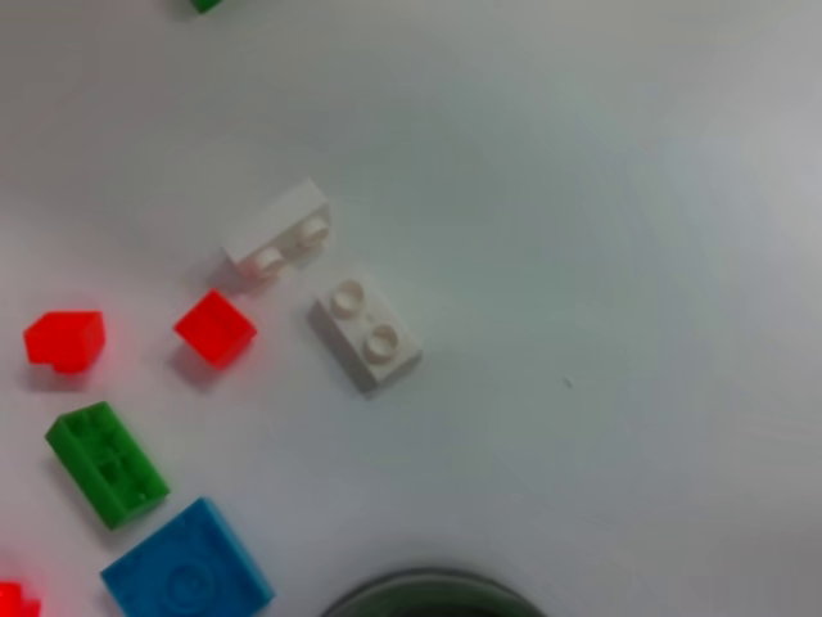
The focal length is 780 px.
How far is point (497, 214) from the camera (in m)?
0.233
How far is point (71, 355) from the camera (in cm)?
21.5
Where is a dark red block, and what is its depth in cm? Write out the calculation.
Position in the image: (215, 328)
Edge pixels: (194, 308), (239, 352)
Apparent size = √((239 − 194)² + (352 − 308)²) = 63 px
Actual size ≈ 1.7 cm
Distance = focal length × actual size / apparent size = 780 × 1.7 / 63 = 21.0 cm
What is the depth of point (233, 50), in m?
0.247
